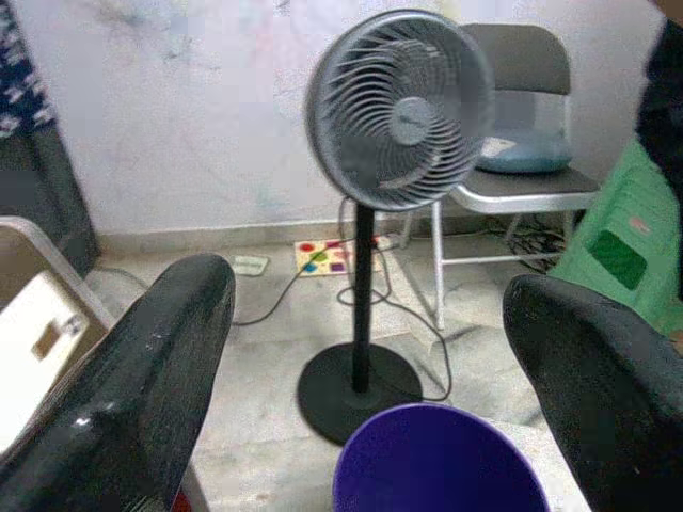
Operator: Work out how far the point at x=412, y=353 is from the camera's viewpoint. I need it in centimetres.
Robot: 109.0 cm
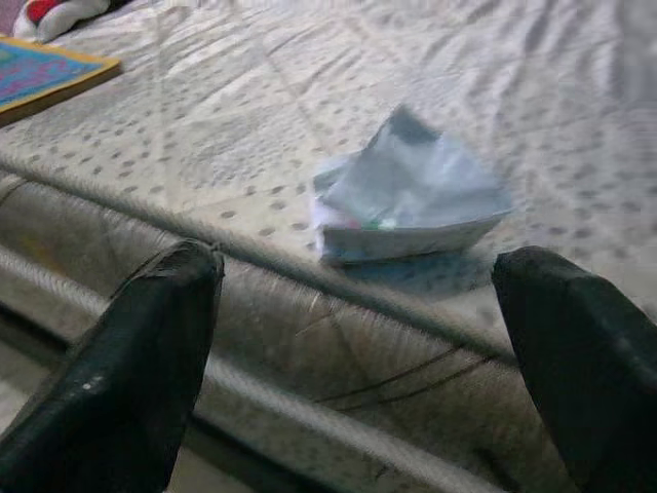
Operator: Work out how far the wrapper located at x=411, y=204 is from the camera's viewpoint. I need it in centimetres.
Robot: 17.6 cm
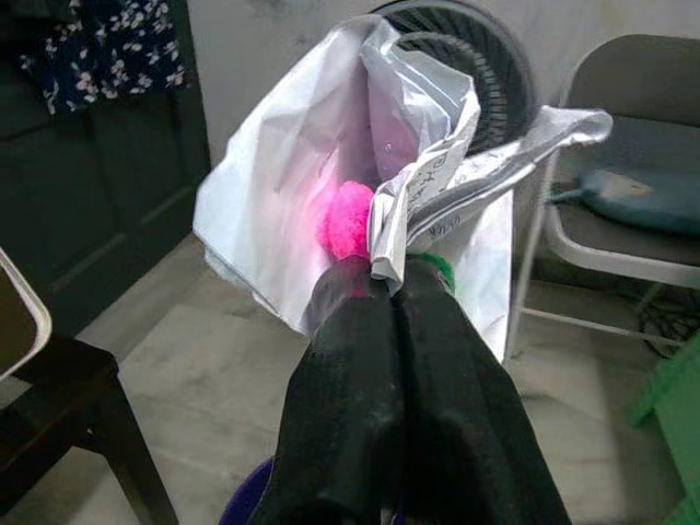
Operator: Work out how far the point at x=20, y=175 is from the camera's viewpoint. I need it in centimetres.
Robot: 88.3 cm
